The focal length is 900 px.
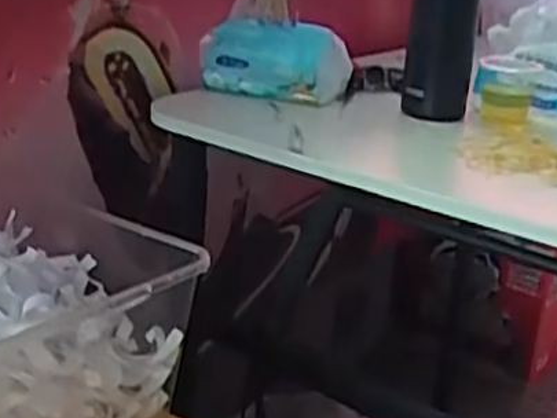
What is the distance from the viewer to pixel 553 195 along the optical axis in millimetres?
754

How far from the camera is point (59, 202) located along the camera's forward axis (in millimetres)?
670

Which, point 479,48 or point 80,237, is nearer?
point 80,237

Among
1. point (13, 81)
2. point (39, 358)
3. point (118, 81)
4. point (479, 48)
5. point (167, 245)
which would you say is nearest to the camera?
point (39, 358)

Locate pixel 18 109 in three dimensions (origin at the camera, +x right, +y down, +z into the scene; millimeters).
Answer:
(-231, -89, 798)

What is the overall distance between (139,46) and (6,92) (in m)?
0.158

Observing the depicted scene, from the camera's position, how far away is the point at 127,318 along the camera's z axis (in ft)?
2.206

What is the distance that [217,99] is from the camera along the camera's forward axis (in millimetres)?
894

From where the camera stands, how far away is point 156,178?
37.65 inches

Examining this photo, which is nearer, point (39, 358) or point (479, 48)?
point (39, 358)

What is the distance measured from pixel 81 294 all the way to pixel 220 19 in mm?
373

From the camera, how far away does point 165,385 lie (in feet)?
2.132

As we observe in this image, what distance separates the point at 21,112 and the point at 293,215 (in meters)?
0.730

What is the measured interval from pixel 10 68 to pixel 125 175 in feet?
0.712

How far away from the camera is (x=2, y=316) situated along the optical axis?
0.579 metres

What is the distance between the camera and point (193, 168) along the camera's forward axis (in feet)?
2.968

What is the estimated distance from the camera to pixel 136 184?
97.4 cm

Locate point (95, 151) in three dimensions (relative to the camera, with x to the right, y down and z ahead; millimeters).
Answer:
(-192, -60, 943)

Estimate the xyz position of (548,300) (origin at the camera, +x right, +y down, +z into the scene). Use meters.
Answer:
(0.565, 0.192, 1.874)

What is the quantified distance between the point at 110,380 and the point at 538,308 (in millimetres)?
1442

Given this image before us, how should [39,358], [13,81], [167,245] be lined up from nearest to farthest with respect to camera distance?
1. [39,358]
2. [167,245]
3. [13,81]

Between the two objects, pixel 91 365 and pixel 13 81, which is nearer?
pixel 91 365

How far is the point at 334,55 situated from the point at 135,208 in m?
0.289
